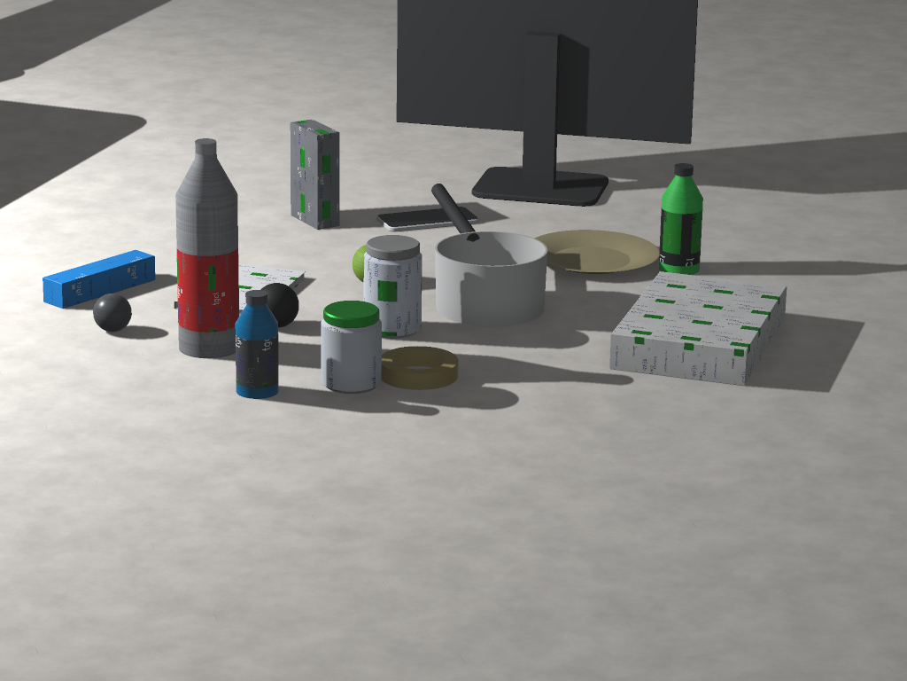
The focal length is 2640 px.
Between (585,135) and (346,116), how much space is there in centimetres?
64.8

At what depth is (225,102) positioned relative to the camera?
512.2 cm

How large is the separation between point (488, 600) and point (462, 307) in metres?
0.95

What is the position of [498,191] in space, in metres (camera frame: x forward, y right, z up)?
(4.558, 0.077, 0.256)

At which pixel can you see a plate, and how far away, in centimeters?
(597, 251), 427.8 centimeters

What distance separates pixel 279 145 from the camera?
4.84 meters

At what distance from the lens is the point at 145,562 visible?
3.15 metres

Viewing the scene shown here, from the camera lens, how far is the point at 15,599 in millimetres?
3050

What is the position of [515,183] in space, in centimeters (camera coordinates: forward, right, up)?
(460.9, 10.9, 27.4)

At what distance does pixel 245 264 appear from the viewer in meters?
4.16

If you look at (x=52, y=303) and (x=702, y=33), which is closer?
(x=52, y=303)

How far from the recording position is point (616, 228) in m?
4.41

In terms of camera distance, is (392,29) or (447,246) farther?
(392,29)

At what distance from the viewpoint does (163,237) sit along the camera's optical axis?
432.6 centimetres

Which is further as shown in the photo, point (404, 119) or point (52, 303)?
point (404, 119)

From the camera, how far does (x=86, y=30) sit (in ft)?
18.55

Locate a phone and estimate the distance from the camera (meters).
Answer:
[421,219], 4.410 meters

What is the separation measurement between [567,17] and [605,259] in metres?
0.49

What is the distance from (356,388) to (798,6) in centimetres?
261.1
